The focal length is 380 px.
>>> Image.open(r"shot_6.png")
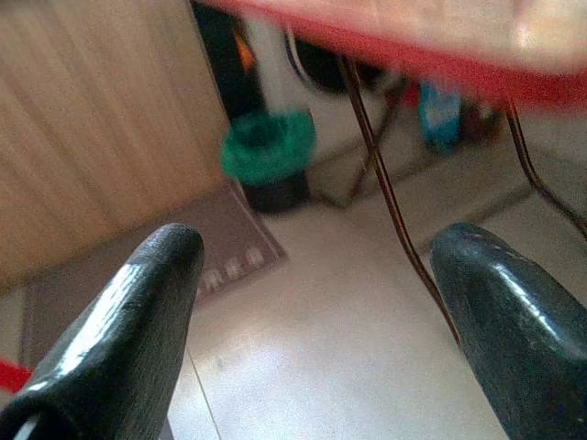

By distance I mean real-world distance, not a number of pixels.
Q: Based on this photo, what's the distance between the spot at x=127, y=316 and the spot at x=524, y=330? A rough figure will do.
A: Roughly 0.07 meters.
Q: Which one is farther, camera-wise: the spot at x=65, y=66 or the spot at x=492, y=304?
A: That would be the spot at x=65, y=66.
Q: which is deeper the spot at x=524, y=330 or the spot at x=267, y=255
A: The farther one is the spot at x=267, y=255.
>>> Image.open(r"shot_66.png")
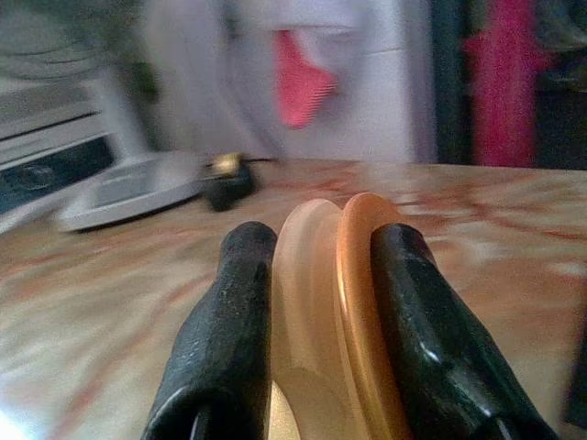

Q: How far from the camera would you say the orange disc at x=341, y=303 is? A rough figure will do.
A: The depth is 0.08 meters.
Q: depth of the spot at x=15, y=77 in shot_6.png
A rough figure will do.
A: The depth is 0.94 meters.
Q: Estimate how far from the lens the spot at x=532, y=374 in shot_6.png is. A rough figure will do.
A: Approximately 0.06 meters.
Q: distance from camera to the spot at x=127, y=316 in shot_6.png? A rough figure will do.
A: Somewhere near 0.06 meters.
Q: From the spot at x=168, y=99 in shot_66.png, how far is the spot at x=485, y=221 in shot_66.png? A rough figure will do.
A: Approximately 0.79 meters.
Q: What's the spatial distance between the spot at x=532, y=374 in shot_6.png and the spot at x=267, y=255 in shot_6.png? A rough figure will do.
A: I get 1.04 meters.
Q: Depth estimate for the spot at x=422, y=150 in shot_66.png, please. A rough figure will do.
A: That's 0.68 meters.
